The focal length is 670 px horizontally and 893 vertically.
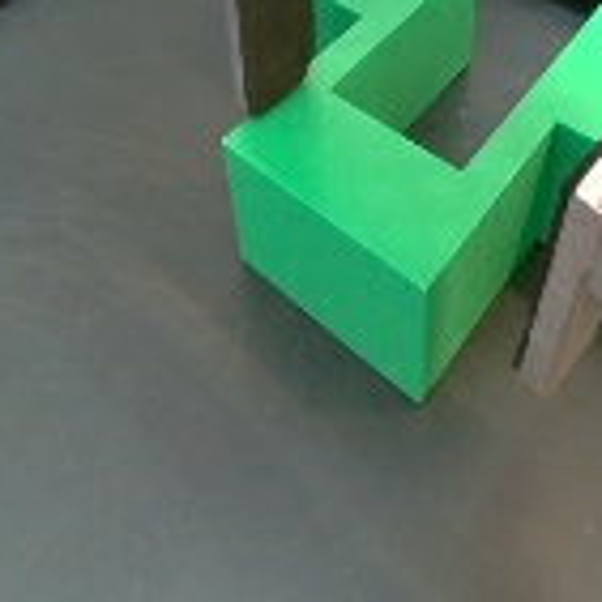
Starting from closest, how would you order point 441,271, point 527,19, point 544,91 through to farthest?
point 441,271 < point 544,91 < point 527,19

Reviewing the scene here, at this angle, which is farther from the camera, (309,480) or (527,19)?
(527,19)

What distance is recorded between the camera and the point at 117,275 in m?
0.19

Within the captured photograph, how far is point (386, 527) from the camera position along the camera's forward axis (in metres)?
0.14

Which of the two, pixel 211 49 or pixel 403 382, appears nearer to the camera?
pixel 403 382

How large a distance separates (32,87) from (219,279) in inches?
4.03

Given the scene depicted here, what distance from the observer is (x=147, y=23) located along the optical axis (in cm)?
25.6

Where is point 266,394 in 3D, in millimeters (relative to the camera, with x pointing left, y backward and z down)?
(8, -162, 17)

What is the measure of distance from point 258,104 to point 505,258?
0.223 feet

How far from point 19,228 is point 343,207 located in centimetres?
10.4

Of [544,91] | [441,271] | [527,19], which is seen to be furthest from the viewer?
[527,19]

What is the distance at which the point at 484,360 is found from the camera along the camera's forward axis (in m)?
0.16

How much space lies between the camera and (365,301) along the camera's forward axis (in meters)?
0.15

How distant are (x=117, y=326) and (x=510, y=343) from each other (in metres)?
0.10

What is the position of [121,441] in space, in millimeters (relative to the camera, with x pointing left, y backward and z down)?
(41, -158, 25)

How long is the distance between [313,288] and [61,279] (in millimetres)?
72

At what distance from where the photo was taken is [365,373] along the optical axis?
0.16 m

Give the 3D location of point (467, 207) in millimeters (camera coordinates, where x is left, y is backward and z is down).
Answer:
(-37, -146, -16)

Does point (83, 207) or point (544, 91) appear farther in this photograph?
point (83, 207)

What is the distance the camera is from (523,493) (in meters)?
0.14

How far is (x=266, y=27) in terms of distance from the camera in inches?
6.69

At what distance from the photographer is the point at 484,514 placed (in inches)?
5.52

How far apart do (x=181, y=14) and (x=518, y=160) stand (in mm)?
152
